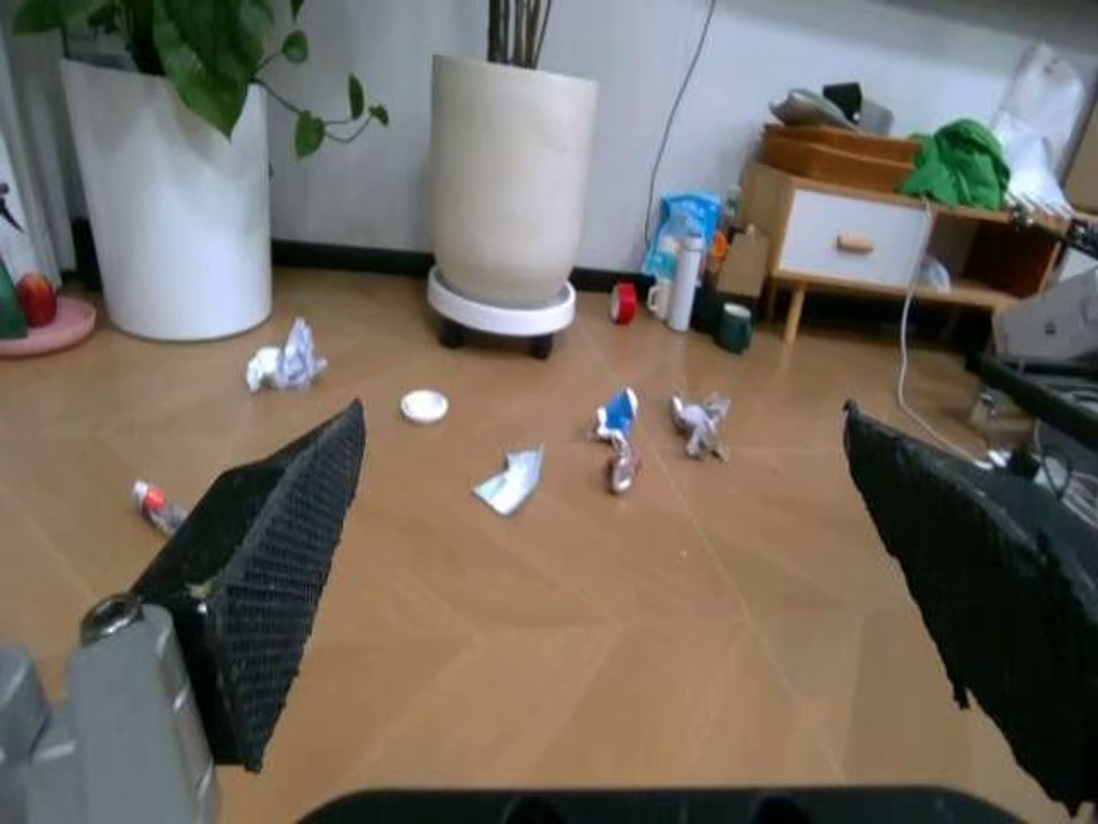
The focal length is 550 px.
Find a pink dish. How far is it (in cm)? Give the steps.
Location: (74, 321)
Opposite edges: (20, 356), (88, 304)
Size in pixels = √((88 − 20)² + (356 − 304)²) = 86 px
Actual size ≈ 17.4 cm
Distance = focal length × actual size / size in pixels = 550 × 17.4 / 86 = 111.3 cm
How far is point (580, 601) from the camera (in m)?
0.792
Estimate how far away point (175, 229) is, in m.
1.137
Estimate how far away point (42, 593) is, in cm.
66.8
